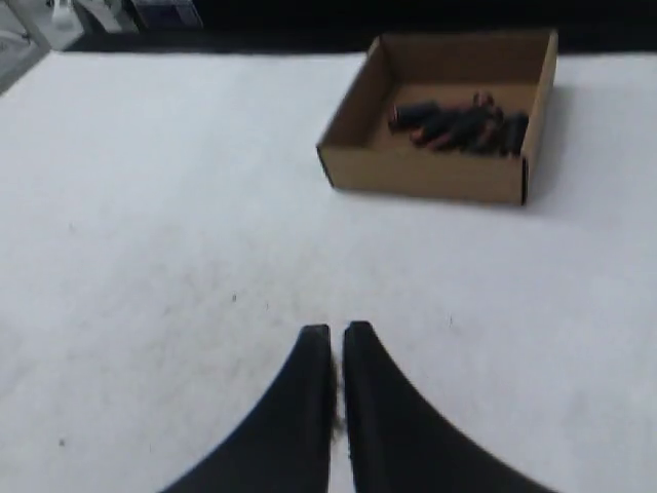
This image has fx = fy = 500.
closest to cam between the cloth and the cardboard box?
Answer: The cardboard box.
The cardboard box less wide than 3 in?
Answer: No.
